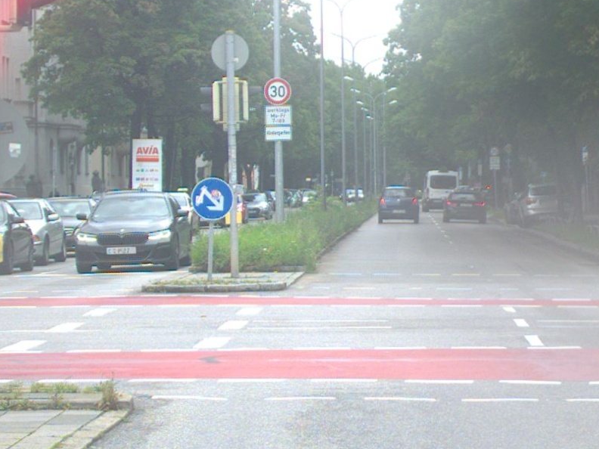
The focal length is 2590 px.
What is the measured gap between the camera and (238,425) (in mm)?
15908

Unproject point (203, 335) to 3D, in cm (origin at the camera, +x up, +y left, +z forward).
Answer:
(-109, 95, 2585)

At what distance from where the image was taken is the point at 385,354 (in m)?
22.8

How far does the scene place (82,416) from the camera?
53.2ft

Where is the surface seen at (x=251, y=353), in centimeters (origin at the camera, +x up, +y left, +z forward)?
(-114, 43, 2318)

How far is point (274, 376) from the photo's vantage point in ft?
65.9

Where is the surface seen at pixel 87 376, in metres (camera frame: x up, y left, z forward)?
(-1.18, 1.66, 20.44)

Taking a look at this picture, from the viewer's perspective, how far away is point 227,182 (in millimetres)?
36823

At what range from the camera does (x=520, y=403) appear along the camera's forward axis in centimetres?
1791

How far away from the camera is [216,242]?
44.7m

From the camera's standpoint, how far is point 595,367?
21198mm

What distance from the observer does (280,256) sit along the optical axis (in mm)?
44738
